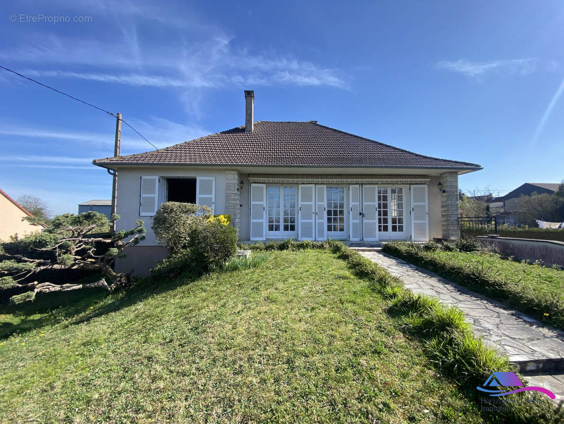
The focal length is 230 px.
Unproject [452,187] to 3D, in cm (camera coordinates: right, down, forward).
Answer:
(669, -95, 896)

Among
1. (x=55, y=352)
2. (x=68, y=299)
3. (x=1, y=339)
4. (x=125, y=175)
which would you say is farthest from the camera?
(x=125, y=175)

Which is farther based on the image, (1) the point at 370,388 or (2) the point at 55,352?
(2) the point at 55,352

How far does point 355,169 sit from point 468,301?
602 cm

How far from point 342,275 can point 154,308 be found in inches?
152

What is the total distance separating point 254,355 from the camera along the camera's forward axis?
2.62 metres

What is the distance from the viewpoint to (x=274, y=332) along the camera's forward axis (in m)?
3.01

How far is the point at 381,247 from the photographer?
8102mm

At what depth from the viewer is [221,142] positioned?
9.91 m

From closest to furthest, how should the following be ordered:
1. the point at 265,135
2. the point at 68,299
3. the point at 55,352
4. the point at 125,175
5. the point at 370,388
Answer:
1. the point at 370,388
2. the point at 55,352
3. the point at 68,299
4. the point at 125,175
5. the point at 265,135

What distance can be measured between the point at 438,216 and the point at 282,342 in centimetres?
973

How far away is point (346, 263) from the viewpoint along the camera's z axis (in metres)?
5.75

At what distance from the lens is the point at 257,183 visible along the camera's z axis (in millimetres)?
9531

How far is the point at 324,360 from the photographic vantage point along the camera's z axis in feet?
8.07

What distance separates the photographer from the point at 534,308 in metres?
3.34

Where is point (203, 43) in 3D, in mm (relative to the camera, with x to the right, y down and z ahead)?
(-2724, -5824, 7895)

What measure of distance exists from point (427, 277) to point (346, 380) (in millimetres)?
3922

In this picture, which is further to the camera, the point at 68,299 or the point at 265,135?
the point at 265,135

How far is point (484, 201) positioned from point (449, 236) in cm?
2894

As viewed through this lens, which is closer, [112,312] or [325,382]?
[325,382]

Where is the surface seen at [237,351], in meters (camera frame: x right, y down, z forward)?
(-0.53, 1.66, 2.72)

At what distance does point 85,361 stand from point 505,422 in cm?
463

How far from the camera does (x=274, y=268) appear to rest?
552 centimetres
